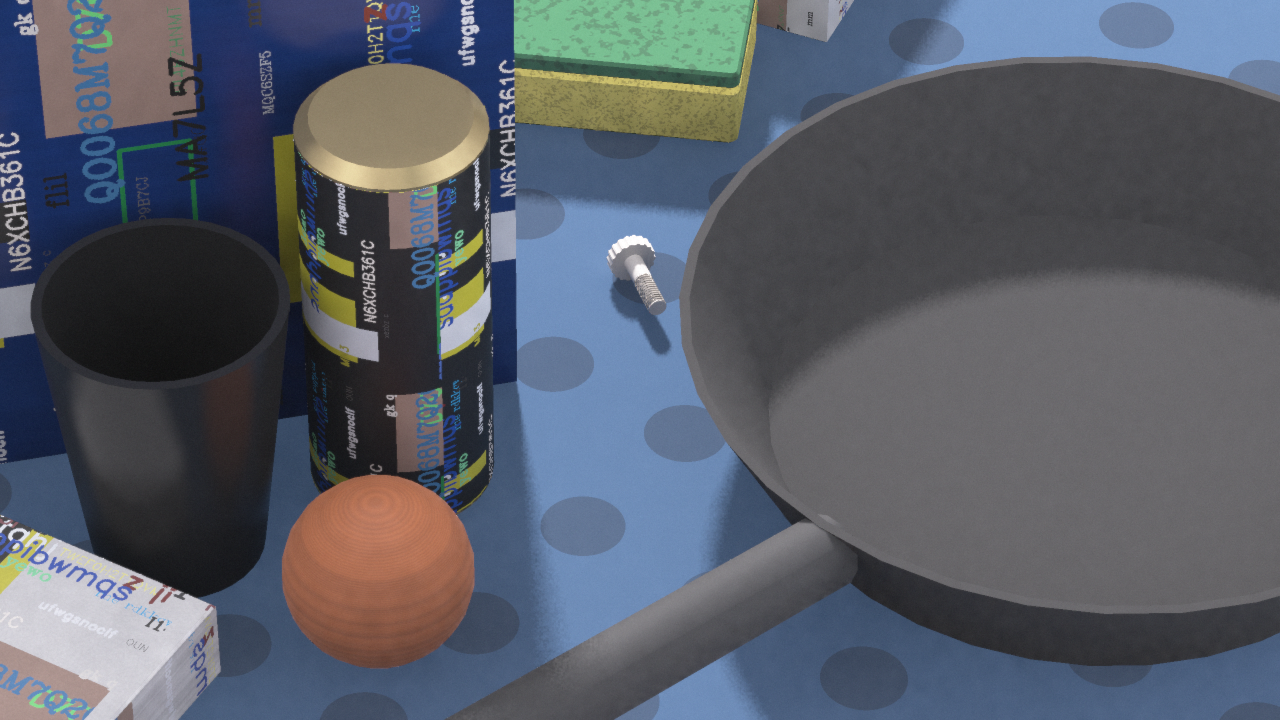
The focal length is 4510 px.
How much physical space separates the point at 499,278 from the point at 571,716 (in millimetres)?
192

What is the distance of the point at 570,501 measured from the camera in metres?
1.30

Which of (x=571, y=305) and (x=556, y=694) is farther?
(x=571, y=305)

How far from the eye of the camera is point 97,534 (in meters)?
1.26

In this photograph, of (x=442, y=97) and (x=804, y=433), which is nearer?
(x=442, y=97)

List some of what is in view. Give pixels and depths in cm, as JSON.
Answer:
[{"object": "can", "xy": [397, 280], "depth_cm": 122.3}, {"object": "ball", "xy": [378, 571], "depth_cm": 121.4}]

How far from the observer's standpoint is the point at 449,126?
47.83 inches

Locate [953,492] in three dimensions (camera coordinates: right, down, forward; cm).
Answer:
(9.0, 3.8, 129.9)

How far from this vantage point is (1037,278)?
4.492 feet

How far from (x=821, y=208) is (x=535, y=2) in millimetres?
128

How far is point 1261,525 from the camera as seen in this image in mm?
1291

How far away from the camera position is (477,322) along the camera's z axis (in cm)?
125.0

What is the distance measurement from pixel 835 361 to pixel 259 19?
219 mm

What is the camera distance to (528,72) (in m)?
1.41

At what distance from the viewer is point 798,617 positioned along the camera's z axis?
4.157ft

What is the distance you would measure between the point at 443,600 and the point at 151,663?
8.0 centimetres

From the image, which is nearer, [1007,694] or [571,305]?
[1007,694]

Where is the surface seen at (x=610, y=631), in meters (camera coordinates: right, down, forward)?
(-0.008, 0.071, 1.181)
